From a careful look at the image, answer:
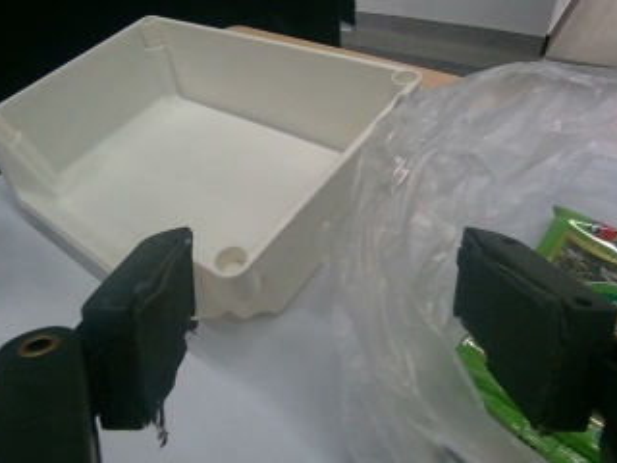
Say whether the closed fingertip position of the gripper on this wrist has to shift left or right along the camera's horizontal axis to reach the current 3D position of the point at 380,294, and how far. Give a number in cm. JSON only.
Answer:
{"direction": "right", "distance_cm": 2.4}

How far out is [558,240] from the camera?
9.52 inches

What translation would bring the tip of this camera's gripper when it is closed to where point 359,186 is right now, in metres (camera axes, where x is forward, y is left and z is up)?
(0.058, -0.017, 0.025)

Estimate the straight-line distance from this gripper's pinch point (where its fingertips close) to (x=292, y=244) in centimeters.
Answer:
11.3

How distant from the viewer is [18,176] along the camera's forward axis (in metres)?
0.332

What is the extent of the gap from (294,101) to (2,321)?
0.279m

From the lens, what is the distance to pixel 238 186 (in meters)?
0.347

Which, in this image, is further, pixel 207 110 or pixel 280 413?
pixel 207 110

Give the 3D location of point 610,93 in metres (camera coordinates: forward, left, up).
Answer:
(0.198, -0.139, 0.064)

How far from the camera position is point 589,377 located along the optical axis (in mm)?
69

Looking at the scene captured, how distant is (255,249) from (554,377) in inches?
5.65

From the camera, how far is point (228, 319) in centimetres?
27.0

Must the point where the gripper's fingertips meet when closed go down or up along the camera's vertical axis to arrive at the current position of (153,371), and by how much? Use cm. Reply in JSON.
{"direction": "down", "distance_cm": 1.8}

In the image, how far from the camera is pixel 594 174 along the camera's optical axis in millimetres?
284

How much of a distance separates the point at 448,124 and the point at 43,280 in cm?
30.1

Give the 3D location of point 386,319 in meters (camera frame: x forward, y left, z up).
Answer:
(0.158, -0.029, -0.033)

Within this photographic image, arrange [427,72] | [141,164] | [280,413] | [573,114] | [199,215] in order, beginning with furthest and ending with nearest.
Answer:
1. [427,72]
2. [141,164]
3. [199,215]
4. [280,413]
5. [573,114]

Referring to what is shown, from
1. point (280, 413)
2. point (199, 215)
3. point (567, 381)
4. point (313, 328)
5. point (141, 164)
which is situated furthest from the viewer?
point (141, 164)

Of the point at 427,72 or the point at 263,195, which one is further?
the point at 427,72

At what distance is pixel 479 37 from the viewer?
1664mm

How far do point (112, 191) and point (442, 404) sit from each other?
321 millimetres

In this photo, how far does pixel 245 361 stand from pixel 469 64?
1.614 metres

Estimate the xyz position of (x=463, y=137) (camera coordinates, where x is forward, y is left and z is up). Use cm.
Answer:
(20.0, -7.3, 4.4)

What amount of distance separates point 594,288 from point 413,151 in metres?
0.130

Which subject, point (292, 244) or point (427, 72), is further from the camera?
point (427, 72)

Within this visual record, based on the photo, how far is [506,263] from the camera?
0.083m

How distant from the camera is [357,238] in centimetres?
17.1
